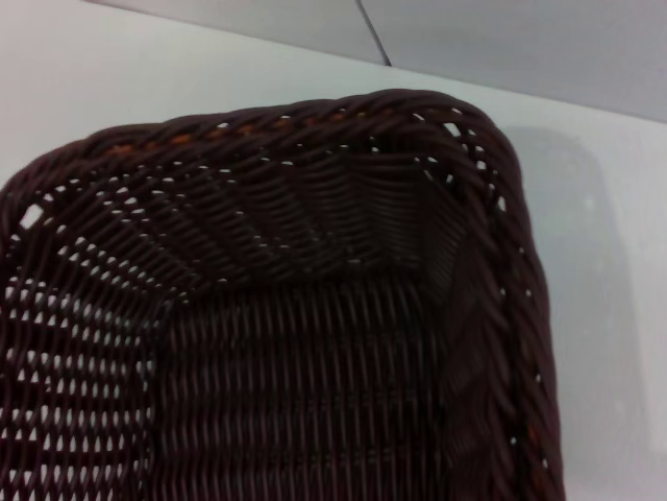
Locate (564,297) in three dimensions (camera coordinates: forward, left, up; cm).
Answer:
(27.4, -9.7, -2.0)

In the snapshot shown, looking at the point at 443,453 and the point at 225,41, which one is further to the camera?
the point at 225,41

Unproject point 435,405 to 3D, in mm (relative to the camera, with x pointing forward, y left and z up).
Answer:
(276, -41, -67)

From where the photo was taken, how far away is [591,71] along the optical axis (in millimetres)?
267

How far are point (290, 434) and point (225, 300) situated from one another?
0.078 meters

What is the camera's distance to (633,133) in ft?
0.930

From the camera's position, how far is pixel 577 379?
26.3 cm

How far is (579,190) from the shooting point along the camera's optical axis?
0.933ft

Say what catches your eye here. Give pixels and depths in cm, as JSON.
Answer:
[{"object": "basket", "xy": [314, 314], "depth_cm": 30.7}]

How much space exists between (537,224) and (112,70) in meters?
0.277

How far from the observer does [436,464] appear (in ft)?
0.878

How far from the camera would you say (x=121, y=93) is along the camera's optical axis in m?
0.390

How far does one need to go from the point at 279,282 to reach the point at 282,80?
4.54 inches

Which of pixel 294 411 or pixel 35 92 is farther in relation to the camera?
pixel 35 92

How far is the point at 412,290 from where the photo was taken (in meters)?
0.293

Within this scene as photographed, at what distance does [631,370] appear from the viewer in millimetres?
257

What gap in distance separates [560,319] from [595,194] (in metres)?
0.058
